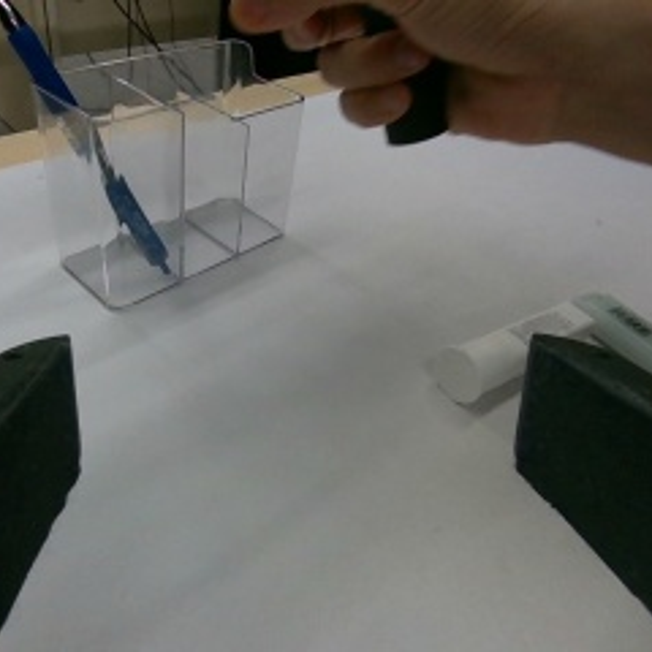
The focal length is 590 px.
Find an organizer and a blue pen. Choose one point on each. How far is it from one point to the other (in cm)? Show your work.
Organizer: at (177, 131), depth: about 26.3 cm
Blue pen: at (23, 36), depth: about 25.0 cm
Offset across the image: about 7.5 cm
Depth offset = 26.3 - 25.0 = 1.3 cm
Straight-line distance = sqrt(offset across the image^2 + depth offset^2) = sqrt(7.5^2 + 1.3^2) = 7.6 cm
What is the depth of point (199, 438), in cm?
24.5
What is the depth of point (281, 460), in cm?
24.0
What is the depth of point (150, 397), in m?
0.260
